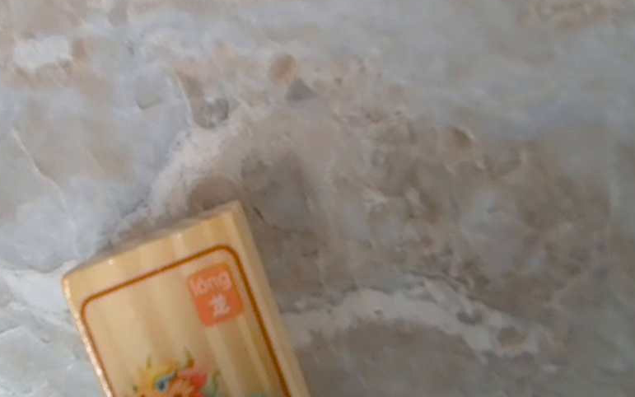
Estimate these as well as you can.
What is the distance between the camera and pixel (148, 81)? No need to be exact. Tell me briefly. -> About 0.09 m from the camera.
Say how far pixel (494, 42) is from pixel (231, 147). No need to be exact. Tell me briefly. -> The distance is about 0.05 m.
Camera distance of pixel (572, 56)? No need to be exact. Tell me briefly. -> About 0.10 m.
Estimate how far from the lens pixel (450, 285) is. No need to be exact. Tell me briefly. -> Around 0.10 m.
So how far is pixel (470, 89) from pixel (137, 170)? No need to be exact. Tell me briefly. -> It comes to 0.06 m.
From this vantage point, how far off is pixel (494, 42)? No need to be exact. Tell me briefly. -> About 0.10 m.
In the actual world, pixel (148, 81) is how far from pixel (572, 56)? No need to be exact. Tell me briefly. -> About 0.07 m, straight-line.
